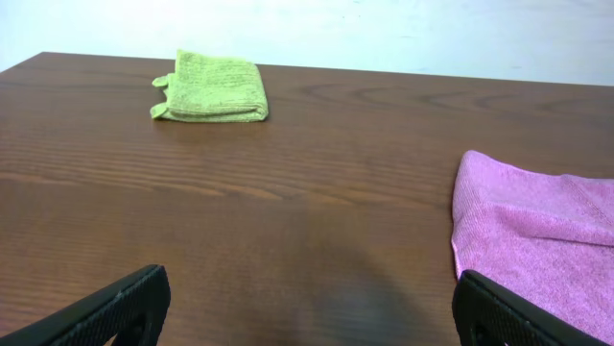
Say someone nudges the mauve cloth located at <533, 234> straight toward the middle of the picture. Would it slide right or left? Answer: left
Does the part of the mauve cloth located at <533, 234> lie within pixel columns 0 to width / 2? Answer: no
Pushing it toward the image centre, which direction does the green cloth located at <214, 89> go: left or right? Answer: right
